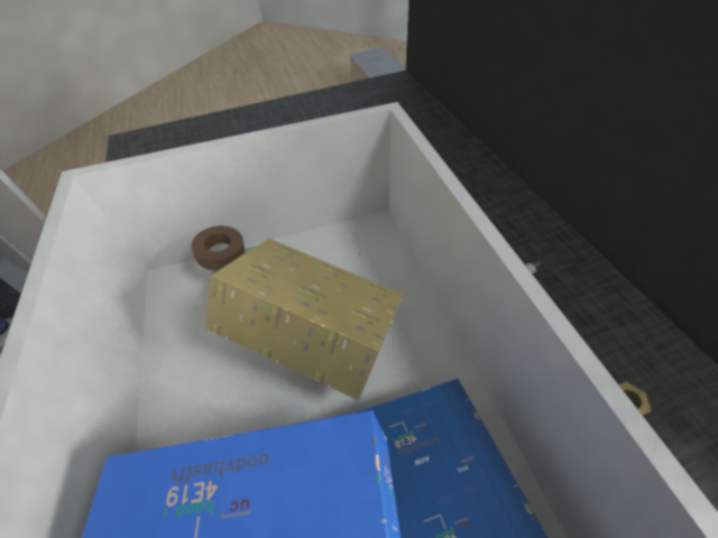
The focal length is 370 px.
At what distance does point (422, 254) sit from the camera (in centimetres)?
49.7

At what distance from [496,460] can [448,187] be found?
247 millimetres

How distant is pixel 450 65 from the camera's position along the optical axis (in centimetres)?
73.6

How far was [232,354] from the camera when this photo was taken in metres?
0.449

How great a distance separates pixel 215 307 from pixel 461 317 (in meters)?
0.262

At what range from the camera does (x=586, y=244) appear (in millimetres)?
533

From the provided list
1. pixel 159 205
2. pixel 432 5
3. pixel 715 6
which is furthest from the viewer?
pixel 432 5

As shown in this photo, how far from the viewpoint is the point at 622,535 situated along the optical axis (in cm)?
25.1

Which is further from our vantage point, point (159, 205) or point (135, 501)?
point (159, 205)

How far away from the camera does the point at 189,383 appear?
428mm

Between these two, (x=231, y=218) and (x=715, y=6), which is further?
(x=231, y=218)

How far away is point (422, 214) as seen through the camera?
1.498ft

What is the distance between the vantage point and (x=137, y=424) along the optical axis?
0.402 metres

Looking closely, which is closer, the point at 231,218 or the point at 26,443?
the point at 26,443

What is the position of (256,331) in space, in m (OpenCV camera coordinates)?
(-0.094, 0.057, 0.341)

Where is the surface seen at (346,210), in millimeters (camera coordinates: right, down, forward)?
(-20, -90, 569)

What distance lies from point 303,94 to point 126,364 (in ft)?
2.260

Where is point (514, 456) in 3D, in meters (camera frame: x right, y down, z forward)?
(0.152, 0.184, 0.364)

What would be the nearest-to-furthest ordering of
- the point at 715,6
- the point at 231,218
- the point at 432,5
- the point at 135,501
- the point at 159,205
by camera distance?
the point at 135,501 → the point at 715,6 → the point at 159,205 → the point at 231,218 → the point at 432,5

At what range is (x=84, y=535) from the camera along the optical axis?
0.774 ft

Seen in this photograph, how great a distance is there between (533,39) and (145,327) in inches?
25.92

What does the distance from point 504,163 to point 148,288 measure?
609mm

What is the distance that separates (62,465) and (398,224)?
18.01 inches
